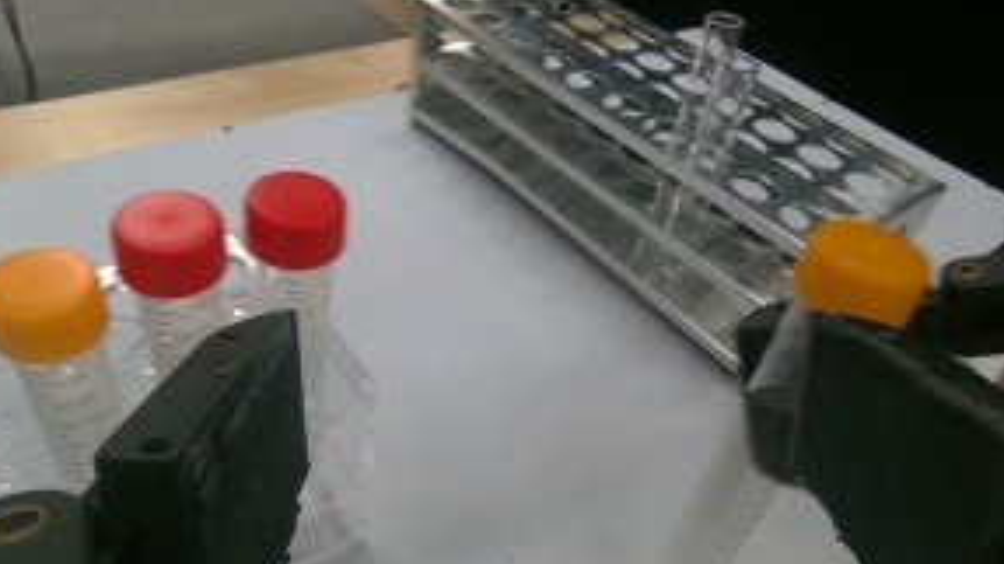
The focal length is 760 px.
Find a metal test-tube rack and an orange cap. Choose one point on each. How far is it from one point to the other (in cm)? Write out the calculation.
Metal test-tube rack: at (550, 78), depth ≈ 33.7 cm
Orange cap: at (43, 303), depth ≈ 13.2 cm
Gap across the image ≈ 15.7 cm
Depth gap = 33.7 − 13.2 = 20.5 cm
Total distance = √(gap across the image² + depth gap²) = √(15.7² + 20.5²) = 25.8 cm
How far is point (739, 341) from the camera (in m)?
0.164
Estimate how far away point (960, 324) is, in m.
0.160
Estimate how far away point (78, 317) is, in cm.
13.5
